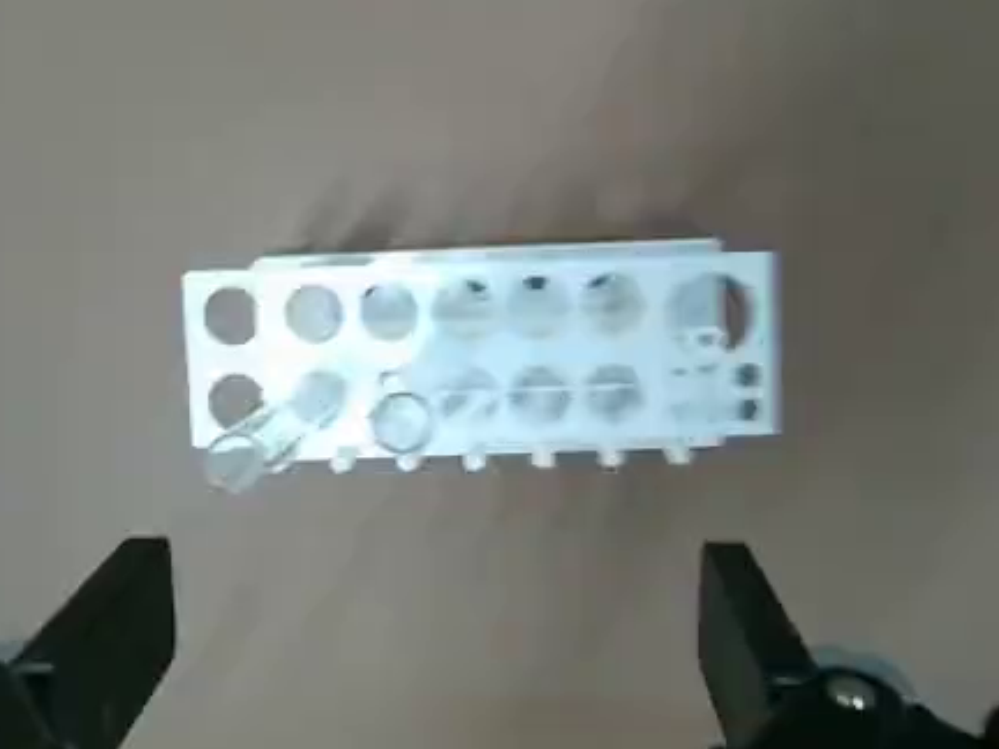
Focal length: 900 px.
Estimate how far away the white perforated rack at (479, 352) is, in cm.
34.4
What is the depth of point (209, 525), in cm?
44.9
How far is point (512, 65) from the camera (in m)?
0.43
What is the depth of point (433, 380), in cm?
34.3
